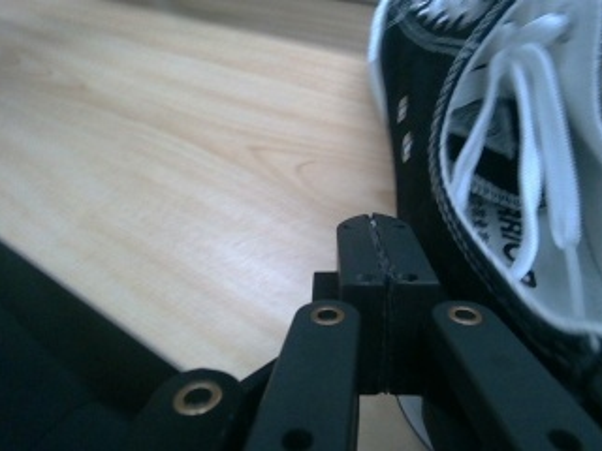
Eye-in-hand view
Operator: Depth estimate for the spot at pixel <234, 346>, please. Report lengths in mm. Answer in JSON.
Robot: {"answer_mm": 147}
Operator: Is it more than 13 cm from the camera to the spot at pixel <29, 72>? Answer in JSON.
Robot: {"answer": true}
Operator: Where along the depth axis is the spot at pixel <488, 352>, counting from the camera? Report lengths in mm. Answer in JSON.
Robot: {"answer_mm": 59}
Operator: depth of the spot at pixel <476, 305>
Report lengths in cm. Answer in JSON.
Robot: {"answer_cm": 7.0}
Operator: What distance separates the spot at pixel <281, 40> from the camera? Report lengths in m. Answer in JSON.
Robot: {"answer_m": 0.276}
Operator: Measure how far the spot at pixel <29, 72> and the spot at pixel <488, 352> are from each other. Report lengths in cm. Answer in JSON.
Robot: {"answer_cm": 35.0}
